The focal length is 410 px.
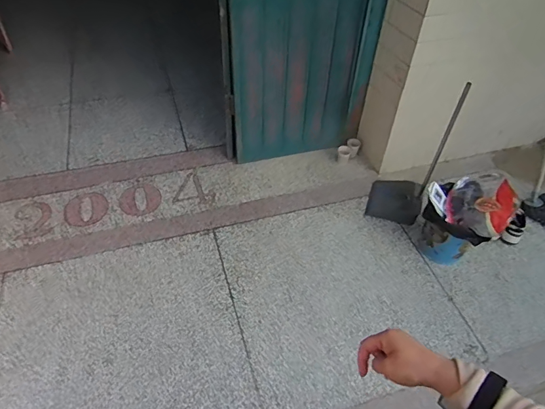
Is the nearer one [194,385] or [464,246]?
[194,385]

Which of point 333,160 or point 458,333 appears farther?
point 333,160

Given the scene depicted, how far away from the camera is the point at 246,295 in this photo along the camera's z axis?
5.157 ft

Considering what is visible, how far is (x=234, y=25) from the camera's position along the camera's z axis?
1593 millimetres

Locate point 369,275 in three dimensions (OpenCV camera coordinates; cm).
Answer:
(39.3, 28.6, 163.6)

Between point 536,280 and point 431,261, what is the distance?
1.384 feet

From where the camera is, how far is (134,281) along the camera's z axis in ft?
5.299

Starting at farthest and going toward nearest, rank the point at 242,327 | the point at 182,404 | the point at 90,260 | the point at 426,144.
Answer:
the point at 426,144, the point at 90,260, the point at 242,327, the point at 182,404

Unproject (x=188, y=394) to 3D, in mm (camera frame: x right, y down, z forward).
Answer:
(-276, 623, 1344)

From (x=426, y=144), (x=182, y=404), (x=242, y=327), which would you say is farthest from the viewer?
(x=426, y=144)

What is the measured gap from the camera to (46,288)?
1.593 metres

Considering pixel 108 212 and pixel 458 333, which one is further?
pixel 108 212

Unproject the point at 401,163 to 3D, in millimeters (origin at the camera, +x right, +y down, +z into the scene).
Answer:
(643, -203, 2012)

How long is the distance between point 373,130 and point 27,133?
1795mm

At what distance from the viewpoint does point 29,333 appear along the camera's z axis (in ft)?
4.850

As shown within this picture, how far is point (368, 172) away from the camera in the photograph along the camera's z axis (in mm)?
2053

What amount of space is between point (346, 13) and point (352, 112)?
47.0cm

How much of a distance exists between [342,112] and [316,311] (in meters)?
0.976

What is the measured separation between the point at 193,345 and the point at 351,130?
125.5 centimetres

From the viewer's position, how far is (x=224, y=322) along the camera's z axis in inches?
59.14

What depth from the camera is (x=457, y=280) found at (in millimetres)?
1638

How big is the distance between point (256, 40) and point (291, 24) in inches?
6.26

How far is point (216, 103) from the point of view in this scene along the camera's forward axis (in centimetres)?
245.5
